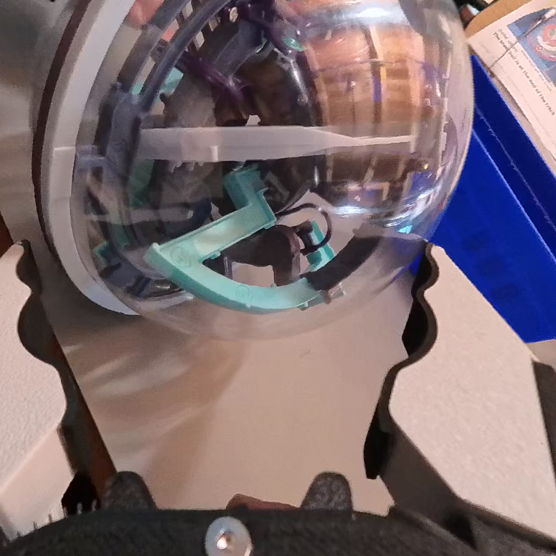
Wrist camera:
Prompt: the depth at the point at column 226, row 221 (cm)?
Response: 11 cm

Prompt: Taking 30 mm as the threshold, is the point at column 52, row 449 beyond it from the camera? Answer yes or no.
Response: yes

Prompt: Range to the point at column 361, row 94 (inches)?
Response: 4 in

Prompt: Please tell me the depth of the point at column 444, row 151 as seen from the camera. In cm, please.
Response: 13 cm

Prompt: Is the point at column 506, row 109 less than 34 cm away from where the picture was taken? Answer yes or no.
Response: no

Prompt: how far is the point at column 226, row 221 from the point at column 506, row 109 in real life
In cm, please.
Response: 48 cm

